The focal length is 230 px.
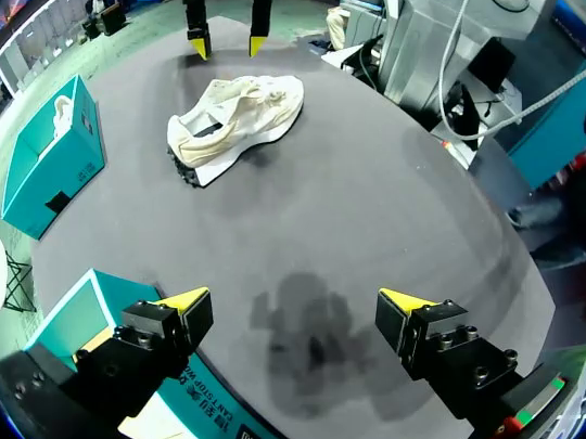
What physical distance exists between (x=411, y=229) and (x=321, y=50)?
6.615 feet

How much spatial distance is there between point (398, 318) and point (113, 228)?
452 millimetres

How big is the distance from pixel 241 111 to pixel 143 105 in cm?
36.5

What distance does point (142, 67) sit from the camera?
53.0 cm

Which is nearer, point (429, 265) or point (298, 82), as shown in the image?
point (429, 265)

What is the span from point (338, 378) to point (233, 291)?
0.196m

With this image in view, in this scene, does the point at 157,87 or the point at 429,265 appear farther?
the point at 157,87

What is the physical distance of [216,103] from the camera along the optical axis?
1.125ft

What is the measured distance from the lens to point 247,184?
1.214 ft

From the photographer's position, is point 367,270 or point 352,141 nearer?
point 367,270

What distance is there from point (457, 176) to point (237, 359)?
532 millimetres

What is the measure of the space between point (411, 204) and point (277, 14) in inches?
124.29

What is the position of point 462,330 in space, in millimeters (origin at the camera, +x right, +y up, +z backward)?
(63, -43, -61)

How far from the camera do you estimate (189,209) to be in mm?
351

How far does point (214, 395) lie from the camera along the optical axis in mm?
212

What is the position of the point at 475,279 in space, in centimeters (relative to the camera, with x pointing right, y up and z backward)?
(33.6, -11.6, -31.6)

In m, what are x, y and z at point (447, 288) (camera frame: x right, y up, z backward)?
(0.259, -0.121, -0.312)

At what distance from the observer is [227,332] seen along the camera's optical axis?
28.6 centimetres

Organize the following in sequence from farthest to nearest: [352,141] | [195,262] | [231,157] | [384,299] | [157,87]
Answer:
1. [157,87]
2. [352,141]
3. [231,157]
4. [195,262]
5. [384,299]

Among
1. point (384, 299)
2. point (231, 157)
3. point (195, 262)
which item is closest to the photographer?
point (384, 299)

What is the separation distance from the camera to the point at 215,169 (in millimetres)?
360

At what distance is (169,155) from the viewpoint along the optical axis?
38.9 centimetres

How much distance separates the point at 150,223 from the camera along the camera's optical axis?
1.111ft
